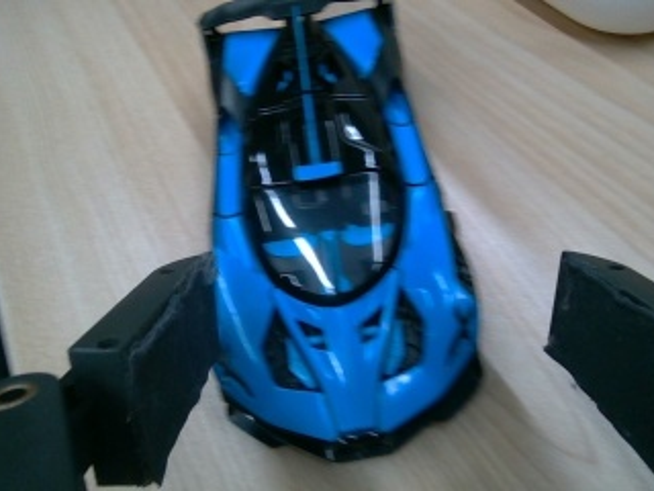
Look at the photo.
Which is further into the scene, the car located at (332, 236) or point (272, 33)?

Point (272, 33).

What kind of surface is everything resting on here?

A light wood-grain tabletop

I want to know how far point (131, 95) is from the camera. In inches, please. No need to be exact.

8 inches.

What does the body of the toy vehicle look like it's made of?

It seems to be made of glossy painted metal or plastic.

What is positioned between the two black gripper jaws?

A blue and black toy car

